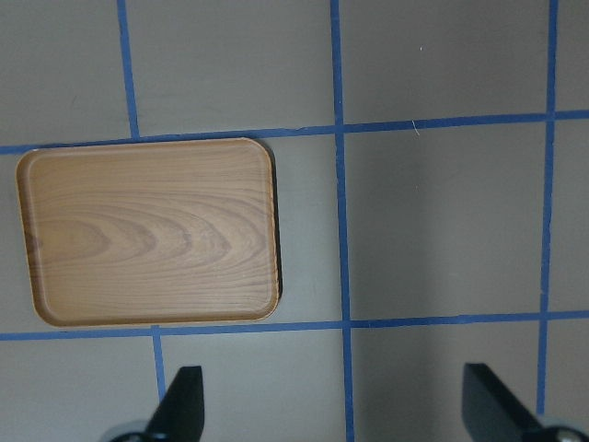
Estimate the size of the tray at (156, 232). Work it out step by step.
Real size ≈ 31.3 cm
Edges: (25, 240), (275, 227)
Size in pixels = √((275 - 25)² + (240 - 227)²) = 250 px
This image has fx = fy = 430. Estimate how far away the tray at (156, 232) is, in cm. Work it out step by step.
Depth = focal length × real size / size in pixels = 430 × 31.3 / 250 = 53.8 cm
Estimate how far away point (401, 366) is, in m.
0.54
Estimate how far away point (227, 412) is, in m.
0.56
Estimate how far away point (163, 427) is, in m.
0.11
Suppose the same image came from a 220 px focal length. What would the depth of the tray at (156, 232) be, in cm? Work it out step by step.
Depth = focal length × real size / size in pixels = 220 × 31.3 / 250 = 27.5 cm
